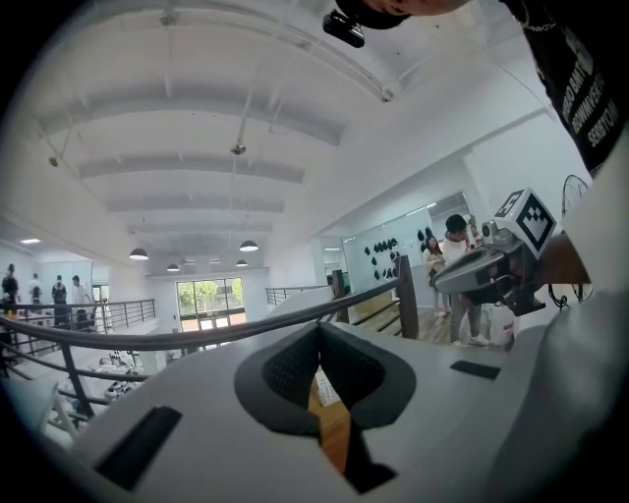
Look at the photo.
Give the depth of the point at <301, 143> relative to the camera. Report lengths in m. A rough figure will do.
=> Around 2.54 m.
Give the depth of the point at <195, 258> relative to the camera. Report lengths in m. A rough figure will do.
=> Around 4.95 m.
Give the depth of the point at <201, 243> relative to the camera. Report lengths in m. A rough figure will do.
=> Around 5.14 m.
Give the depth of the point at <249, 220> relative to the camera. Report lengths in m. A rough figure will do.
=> Around 5.09 m.
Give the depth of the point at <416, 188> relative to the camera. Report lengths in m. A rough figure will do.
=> Around 1.92 m.
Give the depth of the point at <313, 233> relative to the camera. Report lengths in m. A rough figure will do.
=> Around 3.40 m.
